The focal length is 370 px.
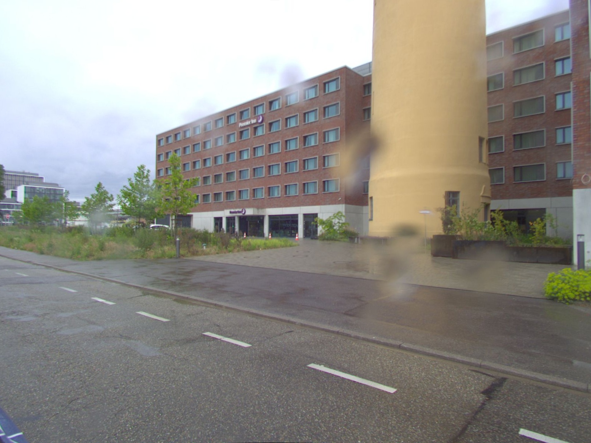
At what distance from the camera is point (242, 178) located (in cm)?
5596

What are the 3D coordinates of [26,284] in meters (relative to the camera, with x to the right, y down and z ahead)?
(-6.47, 1.46, 8.54)

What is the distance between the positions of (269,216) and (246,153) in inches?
413

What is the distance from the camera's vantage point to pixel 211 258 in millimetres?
15868

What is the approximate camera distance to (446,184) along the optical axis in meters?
26.0

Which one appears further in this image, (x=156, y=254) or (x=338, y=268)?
(x=156, y=254)

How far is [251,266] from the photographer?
1324cm

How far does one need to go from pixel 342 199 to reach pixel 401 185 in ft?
55.2

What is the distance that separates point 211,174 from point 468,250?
50789 millimetres

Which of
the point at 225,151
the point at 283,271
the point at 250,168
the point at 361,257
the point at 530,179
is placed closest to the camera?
the point at 283,271

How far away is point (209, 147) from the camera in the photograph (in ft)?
203

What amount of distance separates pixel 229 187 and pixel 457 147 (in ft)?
127

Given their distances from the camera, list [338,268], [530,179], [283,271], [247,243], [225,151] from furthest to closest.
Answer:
[225,151] → [530,179] → [247,243] → [338,268] → [283,271]

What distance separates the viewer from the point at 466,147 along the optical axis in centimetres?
2627

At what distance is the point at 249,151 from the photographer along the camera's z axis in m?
54.9

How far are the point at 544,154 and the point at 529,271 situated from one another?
95.4 ft

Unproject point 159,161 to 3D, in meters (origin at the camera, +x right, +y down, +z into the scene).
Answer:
(-27.58, -11.80, 73.27)

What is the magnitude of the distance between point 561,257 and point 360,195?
3275cm

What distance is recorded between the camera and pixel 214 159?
60.9 metres

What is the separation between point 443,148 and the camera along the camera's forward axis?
1028 inches

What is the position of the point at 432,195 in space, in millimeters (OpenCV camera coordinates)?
(9470, -1783, 26068)

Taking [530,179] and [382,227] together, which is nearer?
[382,227]

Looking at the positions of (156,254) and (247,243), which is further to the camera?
(247,243)
